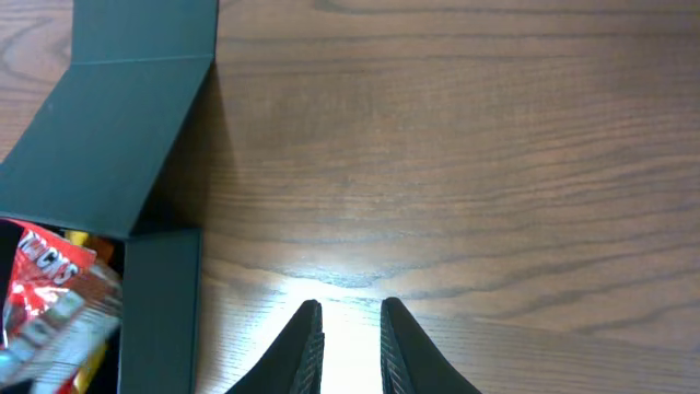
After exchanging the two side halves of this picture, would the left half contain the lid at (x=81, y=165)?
no
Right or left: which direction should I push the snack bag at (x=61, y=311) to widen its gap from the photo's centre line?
left
